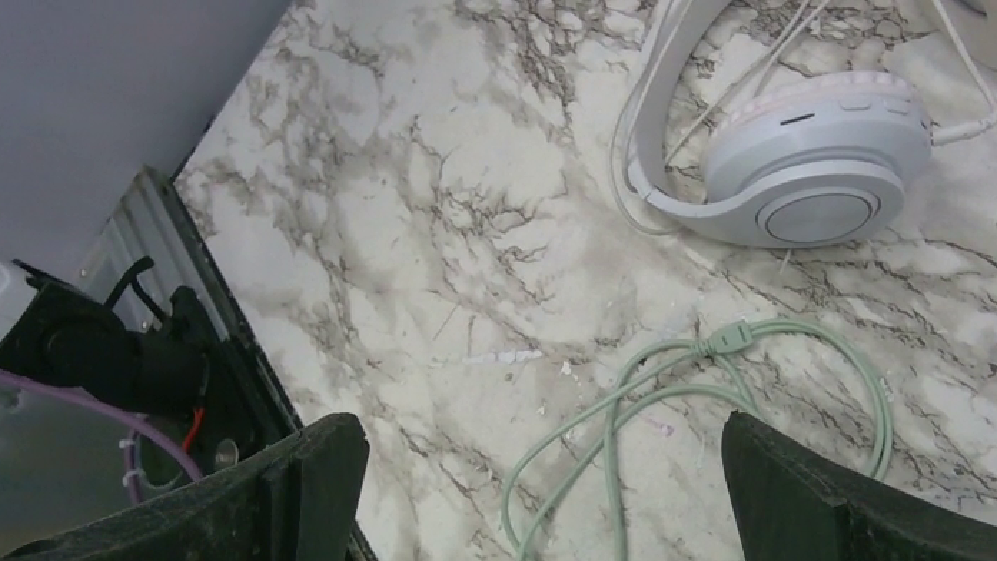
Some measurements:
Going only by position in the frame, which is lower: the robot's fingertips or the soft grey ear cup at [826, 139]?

the robot's fingertips

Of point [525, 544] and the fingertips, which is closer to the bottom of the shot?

point [525, 544]

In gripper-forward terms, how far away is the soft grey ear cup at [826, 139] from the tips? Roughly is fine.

0.13 m

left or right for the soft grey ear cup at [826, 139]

right

